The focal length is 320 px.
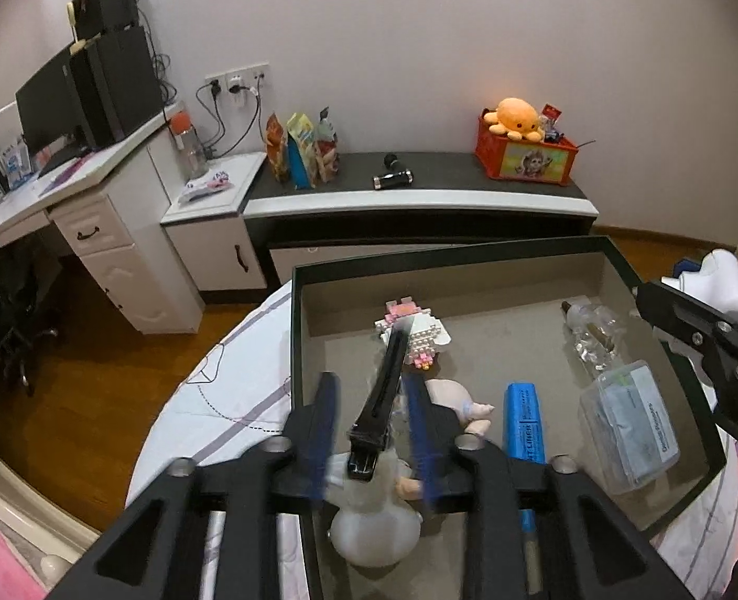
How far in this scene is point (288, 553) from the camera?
14.5 cm

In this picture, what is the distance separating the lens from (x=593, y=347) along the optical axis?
0.661ft

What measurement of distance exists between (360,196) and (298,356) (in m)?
0.793

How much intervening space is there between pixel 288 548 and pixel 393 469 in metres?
0.092

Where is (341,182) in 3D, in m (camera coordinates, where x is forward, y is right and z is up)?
(0.960, -0.086, 0.367)

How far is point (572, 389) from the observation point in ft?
0.663

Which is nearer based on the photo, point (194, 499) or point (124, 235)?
point (194, 499)

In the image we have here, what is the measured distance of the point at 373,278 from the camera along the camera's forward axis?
0.760 ft

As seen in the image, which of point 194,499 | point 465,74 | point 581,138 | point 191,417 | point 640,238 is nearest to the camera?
point 194,499

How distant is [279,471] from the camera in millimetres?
69

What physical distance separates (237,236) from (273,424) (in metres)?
0.858

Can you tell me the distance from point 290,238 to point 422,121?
2.040ft

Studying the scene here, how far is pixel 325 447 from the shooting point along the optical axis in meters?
0.078

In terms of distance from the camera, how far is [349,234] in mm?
970

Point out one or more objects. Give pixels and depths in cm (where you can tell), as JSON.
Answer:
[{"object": "pink-and-white block toy", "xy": [415, 334]}, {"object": "clear bottle", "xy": [594, 339]}, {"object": "low dark TV cabinet", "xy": [418, 200], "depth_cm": 88.7}, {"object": "white skirt", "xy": [376, 525], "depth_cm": 12.6}, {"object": "black hair clip", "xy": [384, 399], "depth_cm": 10.7}, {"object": "striped white cloth", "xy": [229, 394], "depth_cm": 21.5}]

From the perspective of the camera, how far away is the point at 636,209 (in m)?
1.231

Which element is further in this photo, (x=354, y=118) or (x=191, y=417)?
(x=354, y=118)

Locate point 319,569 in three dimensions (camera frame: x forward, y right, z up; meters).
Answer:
(0.113, -0.024, -0.129)
